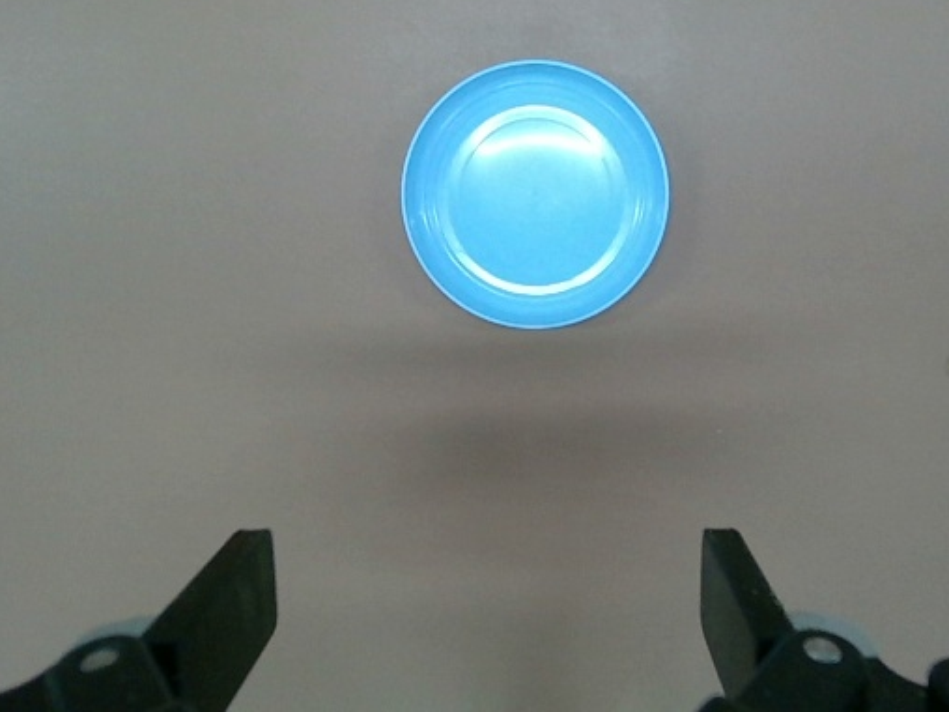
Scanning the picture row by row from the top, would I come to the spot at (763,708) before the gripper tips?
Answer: no
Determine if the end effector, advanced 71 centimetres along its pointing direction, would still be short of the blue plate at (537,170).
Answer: no
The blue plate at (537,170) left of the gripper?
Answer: no
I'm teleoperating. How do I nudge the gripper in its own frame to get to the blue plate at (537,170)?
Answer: right 1.0 centimetres; up 10.4 centimetres; forward 39.4 centimetres
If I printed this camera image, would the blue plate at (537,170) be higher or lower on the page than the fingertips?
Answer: higher
